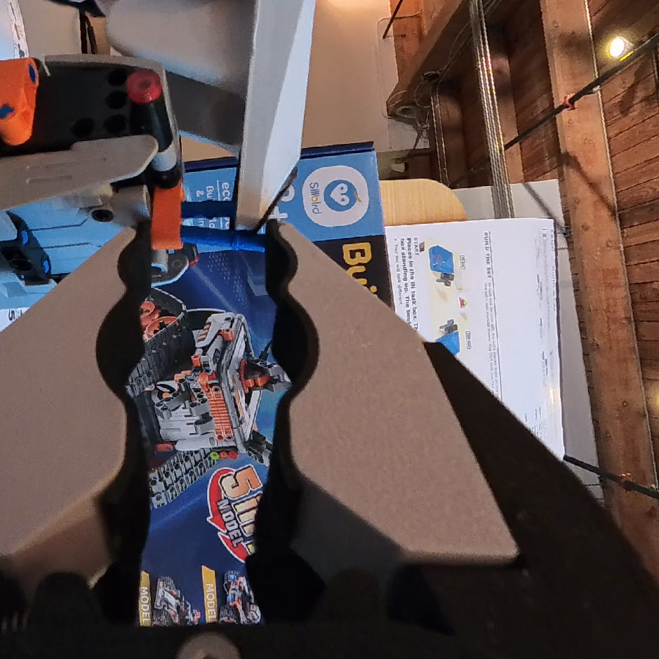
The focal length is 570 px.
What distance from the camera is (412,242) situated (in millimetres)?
536

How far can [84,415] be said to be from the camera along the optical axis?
0.077m

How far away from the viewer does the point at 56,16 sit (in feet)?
1.247

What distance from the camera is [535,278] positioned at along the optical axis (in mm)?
635

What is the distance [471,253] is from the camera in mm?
565

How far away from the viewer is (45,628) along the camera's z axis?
5.3cm

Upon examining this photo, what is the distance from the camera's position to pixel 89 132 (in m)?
0.124

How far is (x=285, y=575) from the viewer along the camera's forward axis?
0.355 meters
